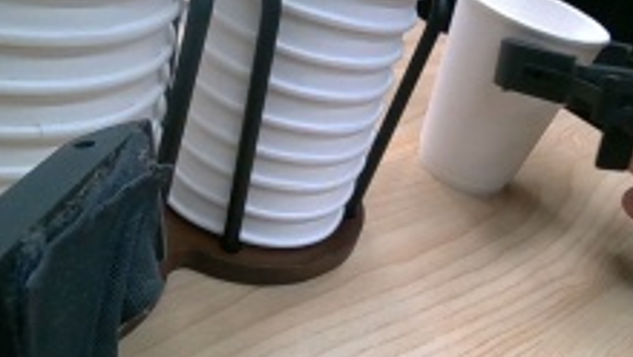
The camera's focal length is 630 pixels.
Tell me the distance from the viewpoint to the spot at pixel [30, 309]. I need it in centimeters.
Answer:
6.8 cm
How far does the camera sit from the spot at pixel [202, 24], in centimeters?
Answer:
18.4 cm
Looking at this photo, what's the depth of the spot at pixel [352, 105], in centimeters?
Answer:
23.4 cm
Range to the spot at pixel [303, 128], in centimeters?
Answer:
23.1 cm
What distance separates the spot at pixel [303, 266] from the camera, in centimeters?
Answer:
26.2 cm
